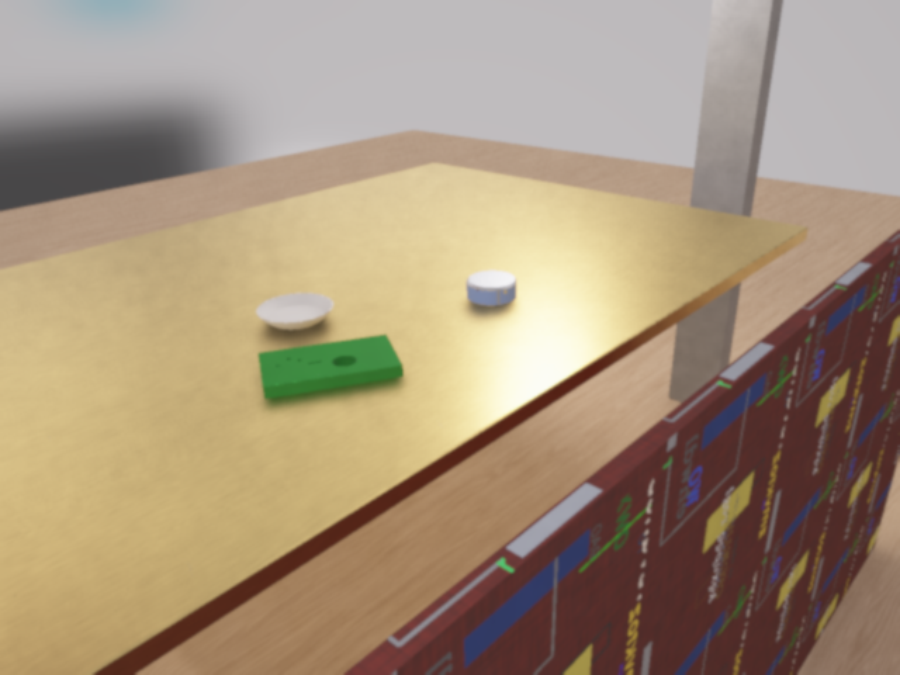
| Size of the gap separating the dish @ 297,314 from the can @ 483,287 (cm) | 22.3 |
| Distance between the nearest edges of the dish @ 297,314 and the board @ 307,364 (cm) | 8.3 |
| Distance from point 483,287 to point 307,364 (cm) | 34.1 |
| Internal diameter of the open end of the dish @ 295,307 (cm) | 11.8 |
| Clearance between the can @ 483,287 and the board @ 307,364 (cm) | 19.6 |
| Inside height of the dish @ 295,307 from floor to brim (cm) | 1.6 |
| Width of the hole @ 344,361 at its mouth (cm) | 3.4 |
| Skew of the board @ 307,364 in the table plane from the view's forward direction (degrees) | 74 |
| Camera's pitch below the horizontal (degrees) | 25 |
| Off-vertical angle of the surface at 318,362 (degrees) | 90 |
